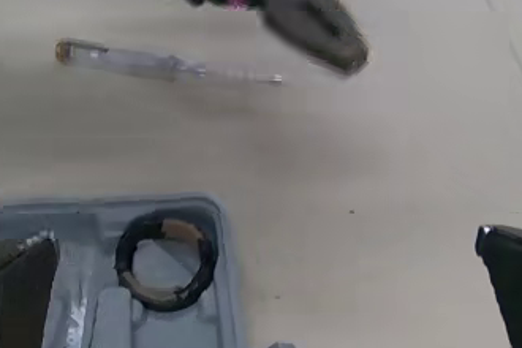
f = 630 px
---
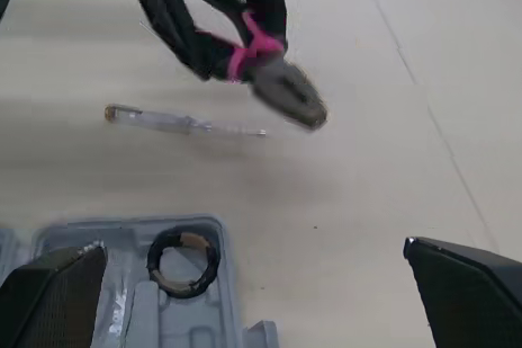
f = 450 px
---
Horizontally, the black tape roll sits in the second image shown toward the left.
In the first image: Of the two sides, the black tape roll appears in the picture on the left.
